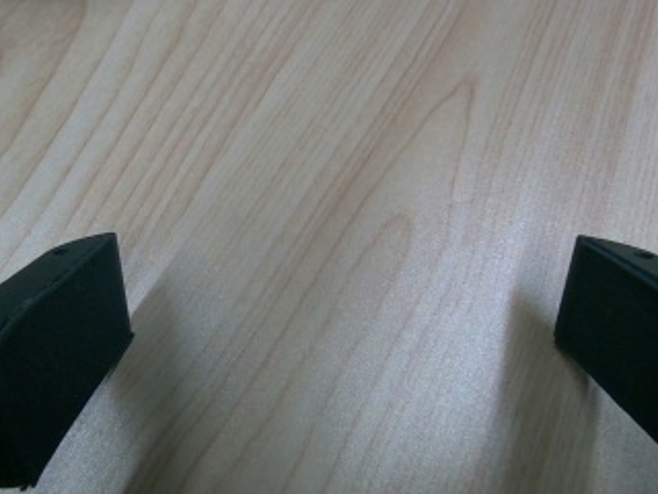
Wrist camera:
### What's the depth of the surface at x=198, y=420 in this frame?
Looks like 3.4 in.

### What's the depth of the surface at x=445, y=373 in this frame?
Looks like 3.7 in.

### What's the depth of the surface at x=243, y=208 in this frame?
Looks like 4.2 in.

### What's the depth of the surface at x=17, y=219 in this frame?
Looks like 4.0 in.

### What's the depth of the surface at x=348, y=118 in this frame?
Looks like 4.7 in.

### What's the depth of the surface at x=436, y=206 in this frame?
Looks like 4.3 in.

